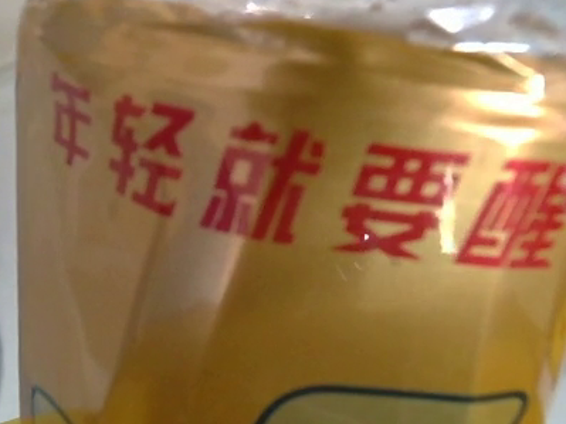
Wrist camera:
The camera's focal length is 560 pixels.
Distance from the surface at (336, 221) to the surface at (243, 231)?
0.009 m
Distance from the surface at (231, 213) to the surface at (427, 274)?
0.021 m
Distance from the surface at (13, 105) to the surface at (222, 333)?
[A] 0.456 m
[B] 0.860 m
A
camera to the surface at (427, 274) distance pls
[A] 0.026 m
[B] 0.057 m
B
